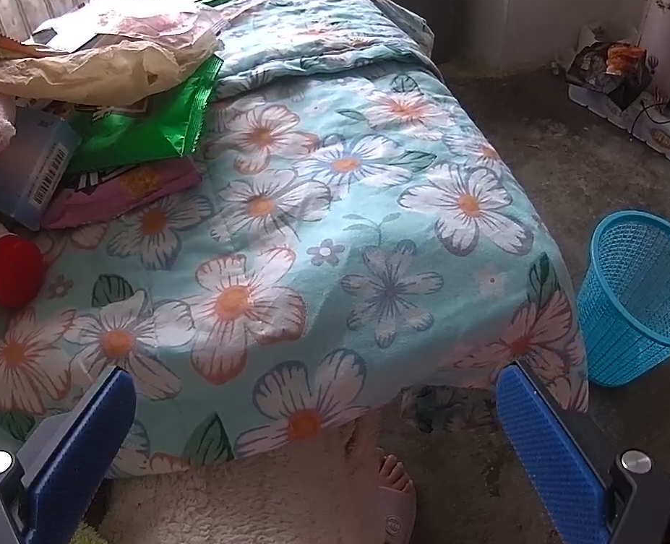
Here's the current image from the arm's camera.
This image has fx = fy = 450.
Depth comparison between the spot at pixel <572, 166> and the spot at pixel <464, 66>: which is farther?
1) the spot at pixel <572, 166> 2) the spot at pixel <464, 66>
2)
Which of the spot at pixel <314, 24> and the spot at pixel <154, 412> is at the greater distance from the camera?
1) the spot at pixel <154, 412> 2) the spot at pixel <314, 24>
2)
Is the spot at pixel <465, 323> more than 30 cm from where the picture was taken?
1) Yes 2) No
2)
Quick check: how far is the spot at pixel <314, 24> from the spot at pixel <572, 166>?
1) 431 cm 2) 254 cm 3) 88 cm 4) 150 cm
3)
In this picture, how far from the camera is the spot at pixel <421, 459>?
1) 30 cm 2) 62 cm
2)
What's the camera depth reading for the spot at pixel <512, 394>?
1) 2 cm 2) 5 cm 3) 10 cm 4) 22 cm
3)
